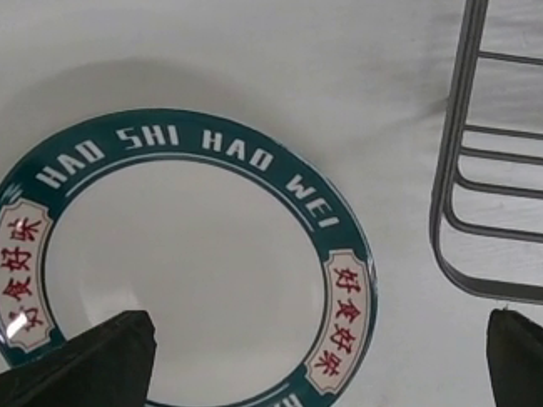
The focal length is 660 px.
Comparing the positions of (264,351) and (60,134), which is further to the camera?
(264,351)

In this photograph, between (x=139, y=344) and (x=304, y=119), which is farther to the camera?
(x=304, y=119)

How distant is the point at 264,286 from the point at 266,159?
68 mm

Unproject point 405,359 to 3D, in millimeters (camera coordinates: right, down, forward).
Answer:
(70, 82, 335)

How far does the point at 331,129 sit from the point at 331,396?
0.421ft

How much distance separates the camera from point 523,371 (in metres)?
0.112

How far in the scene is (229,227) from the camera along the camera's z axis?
12.06 inches

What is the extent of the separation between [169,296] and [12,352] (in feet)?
0.258

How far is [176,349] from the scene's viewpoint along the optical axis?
333 millimetres

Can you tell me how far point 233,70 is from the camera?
292 mm

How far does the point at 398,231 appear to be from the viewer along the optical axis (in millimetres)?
310

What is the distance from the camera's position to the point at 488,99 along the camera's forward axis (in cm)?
28.5

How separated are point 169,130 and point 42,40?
7.0 cm

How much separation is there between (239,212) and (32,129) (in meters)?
0.100

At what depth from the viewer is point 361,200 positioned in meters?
0.307

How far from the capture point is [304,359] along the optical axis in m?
0.318

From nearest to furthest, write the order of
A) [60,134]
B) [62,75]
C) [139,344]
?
[139,344], [60,134], [62,75]

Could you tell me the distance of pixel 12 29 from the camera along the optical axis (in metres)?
0.295

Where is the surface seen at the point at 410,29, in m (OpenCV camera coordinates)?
(0.059, -0.074, 0.278)

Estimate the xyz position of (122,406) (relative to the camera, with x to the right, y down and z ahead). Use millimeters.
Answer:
(-30, 41, 131)

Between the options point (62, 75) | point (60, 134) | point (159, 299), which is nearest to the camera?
point (60, 134)

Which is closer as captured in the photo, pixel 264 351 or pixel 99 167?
pixel 99 167
